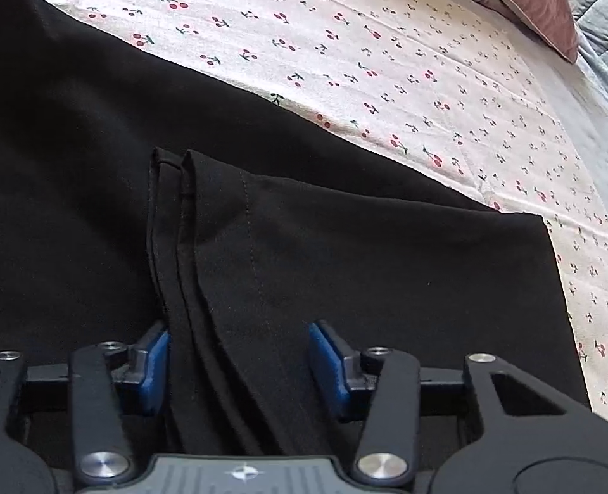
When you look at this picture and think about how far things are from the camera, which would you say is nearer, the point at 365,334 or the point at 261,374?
the point at 261,374

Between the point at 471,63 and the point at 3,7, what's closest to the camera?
the point at 3,7

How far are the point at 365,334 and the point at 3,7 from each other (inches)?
about 7.8 inches

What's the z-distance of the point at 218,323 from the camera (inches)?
about 5.9 inches

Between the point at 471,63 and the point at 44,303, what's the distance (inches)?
about 18.8 inches

